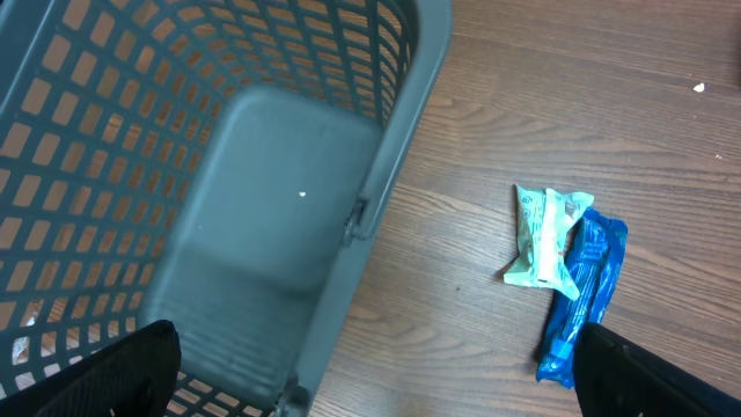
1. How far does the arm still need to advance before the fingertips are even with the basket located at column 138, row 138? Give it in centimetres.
29.7 cm
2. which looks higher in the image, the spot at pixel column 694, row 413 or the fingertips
the fingertips
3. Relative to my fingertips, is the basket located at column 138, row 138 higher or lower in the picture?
higher
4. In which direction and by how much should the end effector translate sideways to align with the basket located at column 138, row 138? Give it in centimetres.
23.5 cm left
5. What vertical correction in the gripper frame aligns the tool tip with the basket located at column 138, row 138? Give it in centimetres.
2.9 cm down
